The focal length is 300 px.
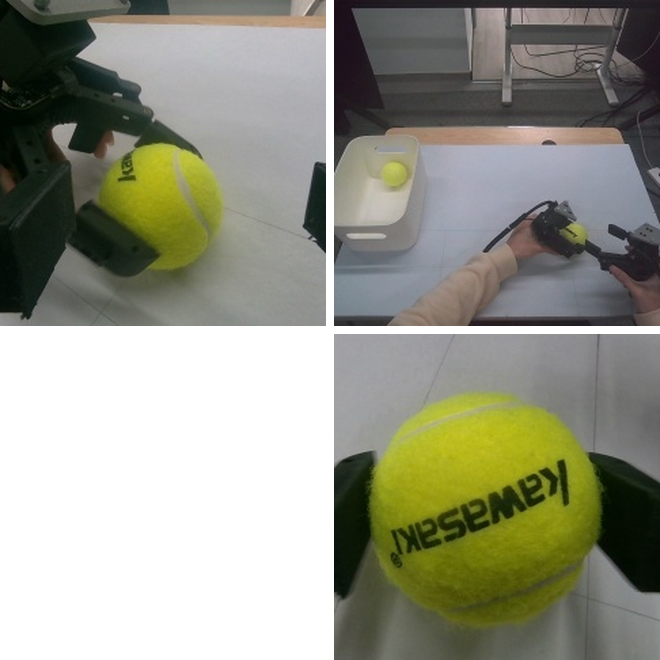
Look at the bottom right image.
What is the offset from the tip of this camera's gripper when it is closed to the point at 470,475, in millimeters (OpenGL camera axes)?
(4, -1, 51)

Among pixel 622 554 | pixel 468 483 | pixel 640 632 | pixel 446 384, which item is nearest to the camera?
pixel 468 483

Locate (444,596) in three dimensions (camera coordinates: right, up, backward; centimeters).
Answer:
(-1.1, -2.1, -6.2)

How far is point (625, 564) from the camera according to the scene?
8.2 cm

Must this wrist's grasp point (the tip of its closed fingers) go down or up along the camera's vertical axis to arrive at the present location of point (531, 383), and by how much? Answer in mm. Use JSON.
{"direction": "up", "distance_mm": 63}

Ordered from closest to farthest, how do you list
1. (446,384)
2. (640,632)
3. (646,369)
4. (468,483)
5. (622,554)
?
(468,483)
(622,554)
(640,632)
(446,384)
(646,369)

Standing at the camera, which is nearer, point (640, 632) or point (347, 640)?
point (347, 640)

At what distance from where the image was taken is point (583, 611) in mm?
123

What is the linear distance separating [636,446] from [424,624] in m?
0.15

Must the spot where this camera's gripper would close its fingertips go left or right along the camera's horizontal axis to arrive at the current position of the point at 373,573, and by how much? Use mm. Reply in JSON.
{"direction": "left", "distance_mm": 36}

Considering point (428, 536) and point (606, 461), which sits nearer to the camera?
point (428, 536)

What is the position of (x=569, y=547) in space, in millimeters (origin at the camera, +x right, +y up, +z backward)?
(15, -11, -63)

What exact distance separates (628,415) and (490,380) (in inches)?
3.41

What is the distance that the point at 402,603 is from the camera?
102 millimetres

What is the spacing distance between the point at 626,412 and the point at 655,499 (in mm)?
135

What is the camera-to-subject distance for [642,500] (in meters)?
0.07

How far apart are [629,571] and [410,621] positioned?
7.2 centimetres

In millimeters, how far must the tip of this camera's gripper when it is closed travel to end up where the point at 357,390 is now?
83

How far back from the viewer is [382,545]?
0.07m

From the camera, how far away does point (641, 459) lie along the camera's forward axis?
0.17 meters

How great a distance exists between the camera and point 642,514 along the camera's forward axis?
0.07 metres

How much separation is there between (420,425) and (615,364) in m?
0.19

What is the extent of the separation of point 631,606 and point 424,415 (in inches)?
4.57

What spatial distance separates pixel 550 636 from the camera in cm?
11.4

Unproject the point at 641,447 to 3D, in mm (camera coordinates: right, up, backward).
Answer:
(82, 28, -179)

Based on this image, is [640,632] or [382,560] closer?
[382,560]

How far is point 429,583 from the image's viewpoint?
6.1 cm
